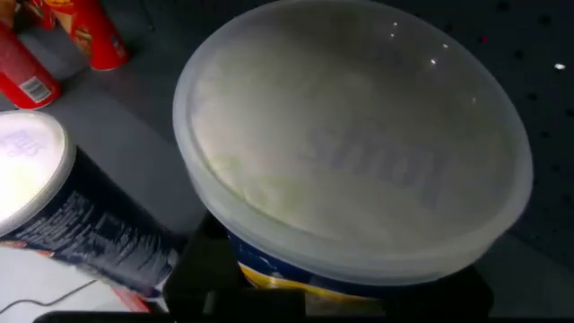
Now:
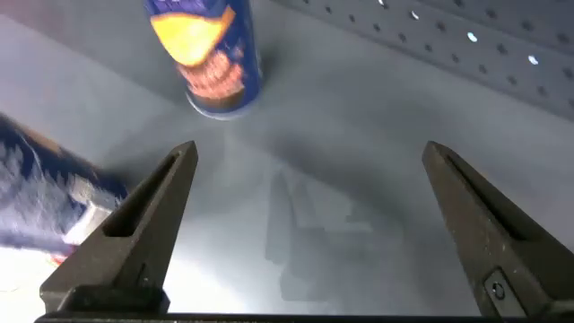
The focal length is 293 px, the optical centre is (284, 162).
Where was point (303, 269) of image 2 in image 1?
out of view
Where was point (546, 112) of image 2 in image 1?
[522, 243]
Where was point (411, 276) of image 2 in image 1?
out of view
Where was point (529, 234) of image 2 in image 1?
on the gripper
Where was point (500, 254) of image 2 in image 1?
on the gripper
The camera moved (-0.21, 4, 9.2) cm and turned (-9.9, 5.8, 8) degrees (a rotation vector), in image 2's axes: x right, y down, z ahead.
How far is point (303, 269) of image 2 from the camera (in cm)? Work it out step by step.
Match in image 1: out of view, so can't triangulate
Depth by eye ≈ 20.1 cm
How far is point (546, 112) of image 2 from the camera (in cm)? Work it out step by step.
Match in image 1: (522, 243)
Lens distortion: small
Without the rotation = (522, 243) rotated by (9.9, -5.8, -8) degrees = (477, 158)
Shift in x = 477 - 546 = -69 px
Pixels from centre = 477 - 284 = 193 px
Depth = (focal length × move right - pixels from centre × move ahead) / shift = (293 × (-0.21) - 193 × 9.2) / (-69) = (-61.53 - 1775.6) / (-69) = -1837.13 / (-69) = 26.6 cm
